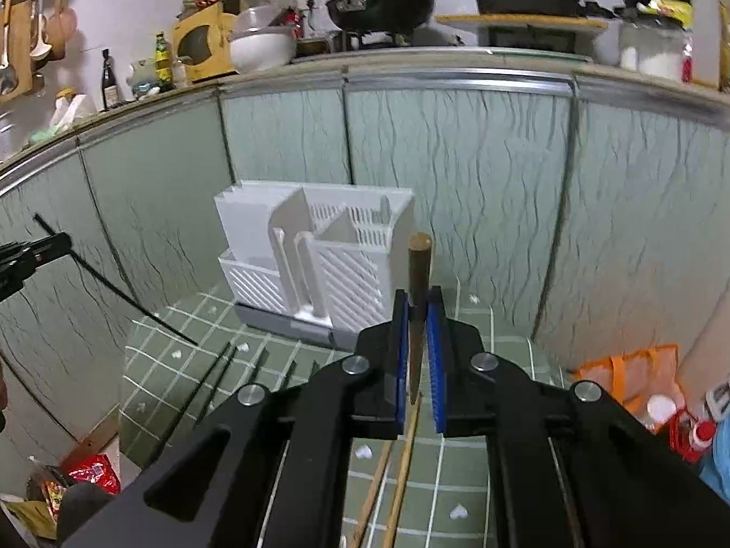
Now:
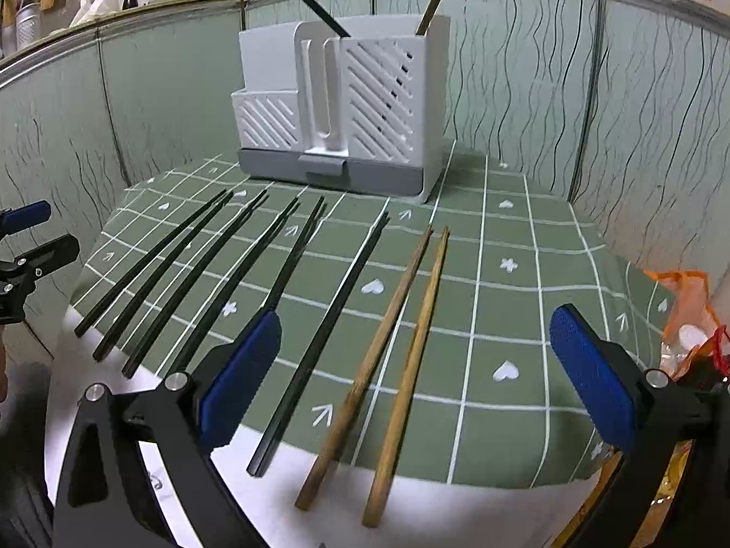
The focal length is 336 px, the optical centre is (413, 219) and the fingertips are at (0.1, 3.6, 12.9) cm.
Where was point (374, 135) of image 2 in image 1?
[353, 316]
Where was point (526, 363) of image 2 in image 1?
[473, 506]
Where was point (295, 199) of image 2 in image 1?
[292, 358]
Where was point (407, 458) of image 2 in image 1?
out of view
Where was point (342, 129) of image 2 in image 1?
[324, 305]
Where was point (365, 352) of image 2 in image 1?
[363, 503]
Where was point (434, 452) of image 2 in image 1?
out of view
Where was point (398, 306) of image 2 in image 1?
[383, 468]
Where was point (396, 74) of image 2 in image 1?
[364, 276]
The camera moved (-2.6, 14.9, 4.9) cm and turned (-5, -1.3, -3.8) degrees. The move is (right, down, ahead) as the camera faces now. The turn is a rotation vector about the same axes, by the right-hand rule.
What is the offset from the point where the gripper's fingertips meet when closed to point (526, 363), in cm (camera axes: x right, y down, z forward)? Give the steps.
Same point in image 1: (473, 506)
Lens distortion: too large to triangulate
Estimated depth: about 18.4 cm
Right of the camera: about 6.9 cm
Down from the camera: about 8.8 cm
Offset = (right, down, depth) - fingertips = (6.9, 8.8, 18.4) - (0.1, 3.6, 12.9) = (6.8, 5.2, 5.5) cm
Would the fingertips close on that exact spot? no
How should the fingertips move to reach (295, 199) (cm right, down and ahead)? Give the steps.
Same point in image 1: (292, 358)
Lens distortion: too large to triangulate
Estimated depth: about 32.6 cm
Right of the camera: about -12.0 cm
Down from the camera: about -2.1 cm
Offset = (right, down, depth) - fingertips = (-12.0, -2.1, 32.6) - (0.1, 3.6, 12.9) = (-12.1, -5.7, 19.7) cm
Would the fingertips close on that exact spot? no
